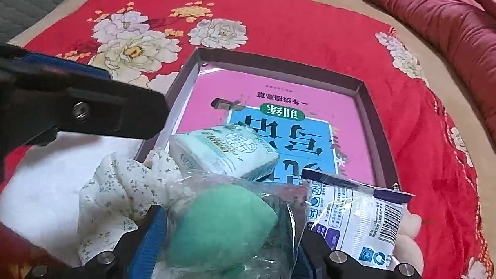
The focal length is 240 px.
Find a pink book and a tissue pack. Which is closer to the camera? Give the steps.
Pink book: pixel (268, 110), depth ≈ 26.4 cm
Tissue pack: pixel (225, 149), depth ≈ 16.7 cm
Comparison: 16.7 < 26.4
Closer to the camera: tissue pack
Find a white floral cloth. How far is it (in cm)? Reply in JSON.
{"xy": [119, 192], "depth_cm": 12.1}
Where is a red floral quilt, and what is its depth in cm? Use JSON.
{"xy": [287, 20], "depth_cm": 45.0}
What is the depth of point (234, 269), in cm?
11.2
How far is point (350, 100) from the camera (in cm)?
28.6
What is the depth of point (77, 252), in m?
0.111
